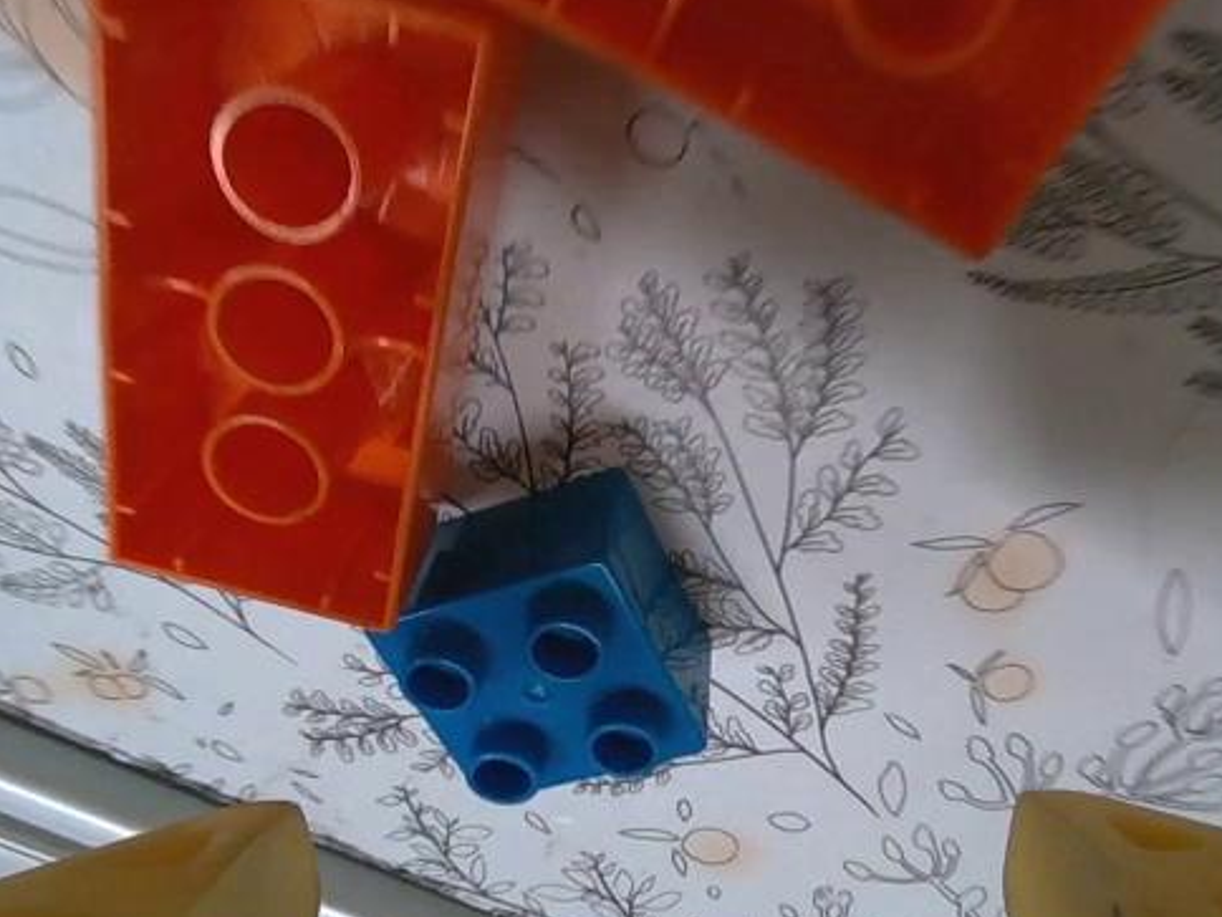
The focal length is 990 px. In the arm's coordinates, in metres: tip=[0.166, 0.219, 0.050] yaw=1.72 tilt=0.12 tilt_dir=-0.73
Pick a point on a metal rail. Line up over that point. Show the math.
Metal rail: at (61, 784)
Going straight down, the gripper lands at: (675, 673)
Error right in the image: about -0.100 m
Error up in the image: about -0.044 m
Image right, in the arm's axes = (cos(yaw), sin(yaw)) = (cos(1.72), sin(1.72)) = (-0.149, 0.989)
Image up, in the arm's axes = (-sin(yaw), cos(yaw)) = (-0.989, -0.149)
Move = error right * image right + error up * image up = -0.100 * (-0.149, 0.989) + (-0.044) * (-0.989, -0.149) = (0.058, -0.092) m
Goal = tip + move = (0.166, 0.219) + (0.058, -0.092) = (0.224, 0.127) m
Length of the move = sqrt(0.058^2 + (-0.092)^2) = 0.109 m
Lined up to begin with (within 0.02 m)? 0.109 >= 0.02, so no
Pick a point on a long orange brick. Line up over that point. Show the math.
Long orange brick: at (276, 392)
Going straight down, the gripper lands at: (675, 673)
Error right in the image: about -0.039 m
Error up in the image: about 0.036 m
Image right, in the arm's axes = (cos(yaw), sin(yaw)) = (cos(1.72), sin(1.72)) = (-0.149, 0.989)
Image up, in the arm's axes = (-sin(yaw), cos(yaw)) = (-0.989, -0.149)
Move = error right * image right + error up * image up = -0.039 * (-0.149, 0.989) + 0.036 * (-0.989, -0.149) = (-0.030, -0.044) m
Goal = tip + move = (0.166, 0.219) + (-0.030, -0.044) = (0.136, 0.175) m
Length of the move = sqrt((-0.030)^2 + (-0.044)^2) = 0.053 m
Lined up to begin with (within 0.02 m)? 0.053 >= 0.02, so no
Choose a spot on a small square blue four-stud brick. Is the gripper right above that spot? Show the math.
Small square blue four-stud brick: at (549, 670)
Going straight down, the gripper lands at: (675, 673)
Error right in the image: about -0.014 m
Error up in the image: about 0.003 m
Image right, in the arm's axes = (cos(yaw), sin(yaw)) = (cos(1.72), sin(1.72)) = (-0.149, 0.989)
Image up, in the arm's axes = (-sin(yaw), cos(yaw)) = (-0.989, -0.149)
Move = error right * image right + error up * image up = -0.014 * (-0.149, 0.989) + 0.003 * (-0.989, -0.149) = (-0.001, -0.014) m
Goal = tip + move = (0.166, 0.219) + (-0.001, -0.014) = (0.165, 0.205) m
Length of the move = sqrt((-0.001)^2 + (-0.014)^2) = 0.014 m
Lined up (within 0.02 m)? 0.014 < 0.02, so yes
